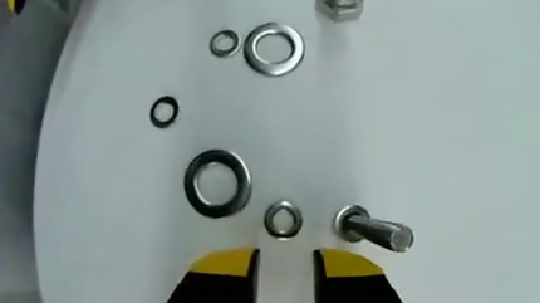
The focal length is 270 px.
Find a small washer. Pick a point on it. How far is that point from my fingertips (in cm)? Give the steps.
Where the fingertips would meet: pixel (283, 255), depth: about 12.5 cm
Small washer: pixel (281, 206), depth: about 13.2 cm
Forward = object depth - fingertip depth = 13.2 - 12.5 = 0.7 cm
Right of the fingertips: about -0.1 cm
Down from the fingertips: about -2.5 cm
Straight-line distance = sqrt(forward^2 + right^2 + down^2) = sqrt(0.7^2 + (-0.1)^2 + (-2.5)^2) = 2.6 cm
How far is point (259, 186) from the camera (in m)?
0.13
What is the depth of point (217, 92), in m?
0.15
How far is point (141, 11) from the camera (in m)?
0.16
